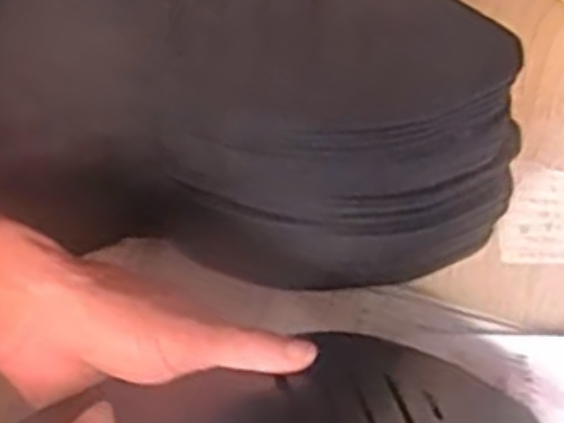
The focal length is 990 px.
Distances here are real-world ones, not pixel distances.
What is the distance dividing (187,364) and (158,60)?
12.8 centimetres

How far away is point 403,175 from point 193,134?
9.6 centimetres

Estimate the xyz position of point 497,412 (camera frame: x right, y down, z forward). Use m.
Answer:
(0.104, 0.097, 0.473)

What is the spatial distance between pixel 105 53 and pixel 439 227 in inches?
7.86

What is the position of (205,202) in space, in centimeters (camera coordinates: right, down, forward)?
(-3.9, -0.5, 50.8)

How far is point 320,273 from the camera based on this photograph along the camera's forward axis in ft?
1.80

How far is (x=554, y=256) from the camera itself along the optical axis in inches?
22.87

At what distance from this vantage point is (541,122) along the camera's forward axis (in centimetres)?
62.6

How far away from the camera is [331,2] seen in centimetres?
42.9

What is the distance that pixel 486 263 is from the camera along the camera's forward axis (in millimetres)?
577

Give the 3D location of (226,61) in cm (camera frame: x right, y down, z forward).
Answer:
(-2.3, -6.2, 41.0)

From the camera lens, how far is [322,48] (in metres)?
0.41

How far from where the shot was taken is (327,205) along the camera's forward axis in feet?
1.54

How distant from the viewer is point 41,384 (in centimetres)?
43.1

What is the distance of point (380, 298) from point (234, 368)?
15.5 centimetres

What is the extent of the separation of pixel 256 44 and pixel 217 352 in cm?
13.2

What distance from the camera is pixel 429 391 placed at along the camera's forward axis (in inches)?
18.00
